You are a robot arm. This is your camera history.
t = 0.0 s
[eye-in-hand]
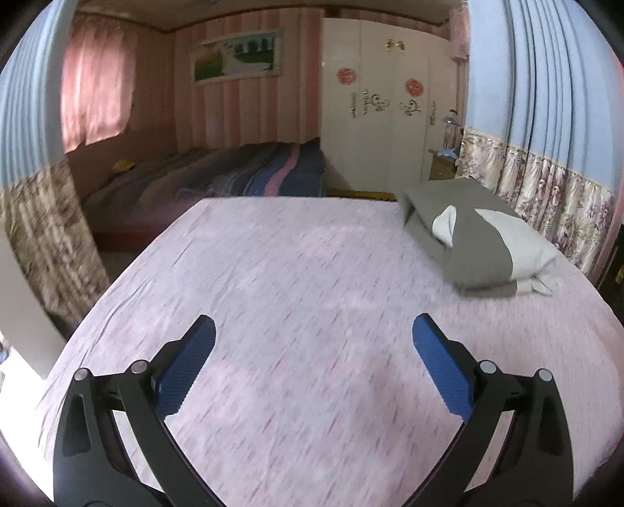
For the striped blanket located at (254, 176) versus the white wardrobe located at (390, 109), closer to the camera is the striped blanket.
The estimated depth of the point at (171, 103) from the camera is 2.64 meters.
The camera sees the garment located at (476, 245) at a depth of 0.29 meters.
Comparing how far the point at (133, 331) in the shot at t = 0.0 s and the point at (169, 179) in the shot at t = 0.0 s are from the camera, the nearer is the point at (133, 331) in the shot at t = 0.0 s.
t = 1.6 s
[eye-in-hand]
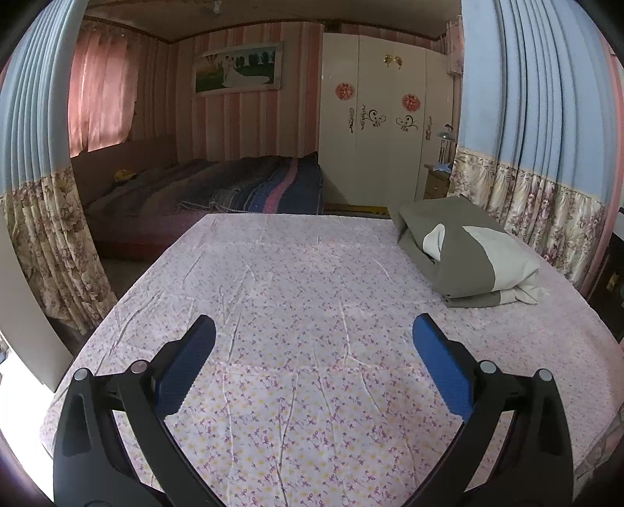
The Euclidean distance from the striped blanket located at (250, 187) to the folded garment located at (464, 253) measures 1.55 meters.
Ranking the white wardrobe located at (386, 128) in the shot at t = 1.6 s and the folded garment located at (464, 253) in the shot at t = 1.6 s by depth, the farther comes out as the white wardrobe.
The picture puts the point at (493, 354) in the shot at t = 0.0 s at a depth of 0.21 meters.
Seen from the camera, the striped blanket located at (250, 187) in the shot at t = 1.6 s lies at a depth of 1.65 meters.
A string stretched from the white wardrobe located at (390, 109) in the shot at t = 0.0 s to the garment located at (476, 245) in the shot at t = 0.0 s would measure 2.56 meters.
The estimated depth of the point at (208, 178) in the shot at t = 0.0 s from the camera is 1.48 meters.
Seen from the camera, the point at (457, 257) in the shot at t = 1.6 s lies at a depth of 0.34 meters.
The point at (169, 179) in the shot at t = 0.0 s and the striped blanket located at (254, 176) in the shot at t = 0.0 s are 0.72 meters apart.
